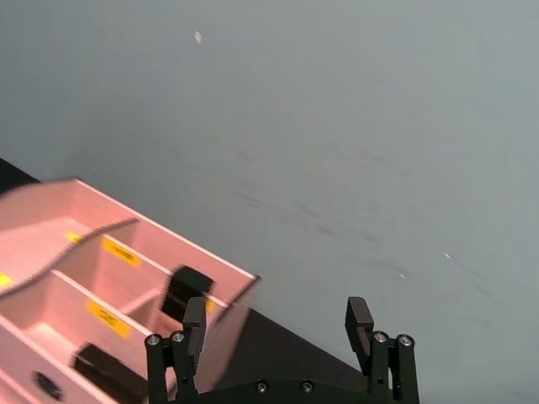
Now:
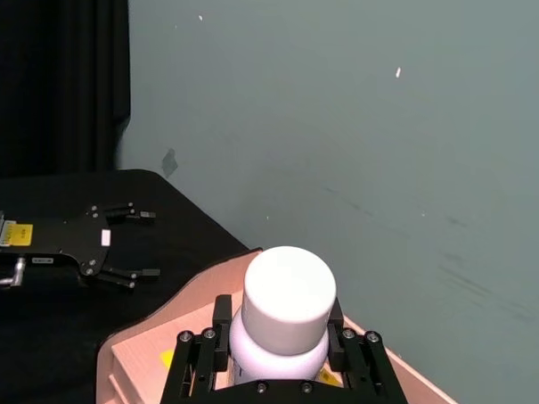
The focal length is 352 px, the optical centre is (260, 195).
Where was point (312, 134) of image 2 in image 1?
[133, 89]
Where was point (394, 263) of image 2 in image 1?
[203, 195]
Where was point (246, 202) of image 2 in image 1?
[73, 158]
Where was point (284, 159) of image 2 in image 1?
[109, 113]
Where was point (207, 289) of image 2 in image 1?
[21, 210]
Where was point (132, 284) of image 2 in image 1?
out of view
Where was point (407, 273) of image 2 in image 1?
[213, 201]
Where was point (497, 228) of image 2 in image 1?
[268, 156]
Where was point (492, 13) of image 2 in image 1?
out of view
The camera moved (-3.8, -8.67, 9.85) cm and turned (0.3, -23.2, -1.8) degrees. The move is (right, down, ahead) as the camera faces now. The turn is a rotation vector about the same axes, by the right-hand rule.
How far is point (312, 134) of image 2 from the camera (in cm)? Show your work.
In image 1: (133, 89)
Lens distortion: small
With the camera's turn undone = (133, 89) rotated by (-0.3, 23.2, 1.8) degrees = (284, 95)
Parallax in y = 95 - 134 = -39 px
Pixels from centre = 95 - 195 = -100 px
Depth = (focal length * move down - pixels from centre * move ahead) / parallax = (352 * (-8.67) - (-100) * 9.85) / (-39) = (-3051.84 - (-985)) / (-39) = -2066.84 / (-39) = 53.0 cm
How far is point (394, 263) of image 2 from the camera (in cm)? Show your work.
In image 1: (203, 195)
Lens distortion: small
With the camera's turn undone = (203, 195) rotated by (-0.3, 23.2, 1.8) degrees = (348, 197)
Parallax in y = 197 - 263 = -66 px
Pixels from centre = 197 - 195 = 2 px
Depth = (focal length * move down - pixels from centre * move ahead) / parallax = (352 * (-8.67) - 2 * 9.85) / (-66) = (-3051.84 - 19.7) / (-66) = -3071.54 / (-66) = 46.5 cm
